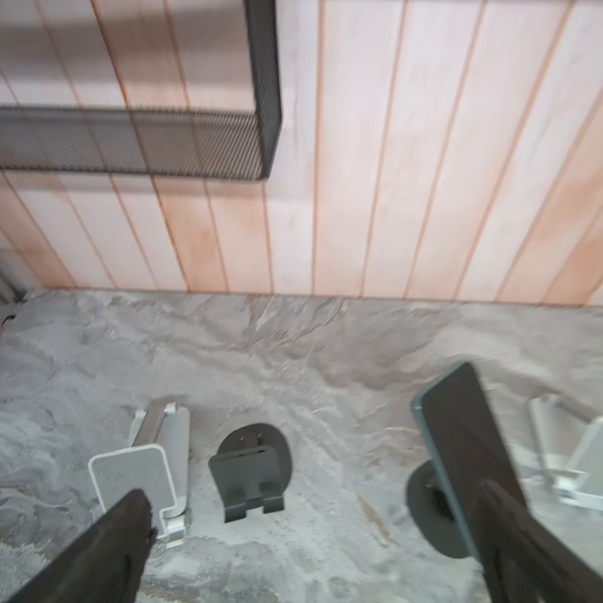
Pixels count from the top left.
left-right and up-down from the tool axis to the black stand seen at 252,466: 1.9in to the left / 6.3in down
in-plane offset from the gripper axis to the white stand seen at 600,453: 10.8in to the right / 6.4in down
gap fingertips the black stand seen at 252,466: 8.8in
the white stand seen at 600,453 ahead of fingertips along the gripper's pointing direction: 6.4in
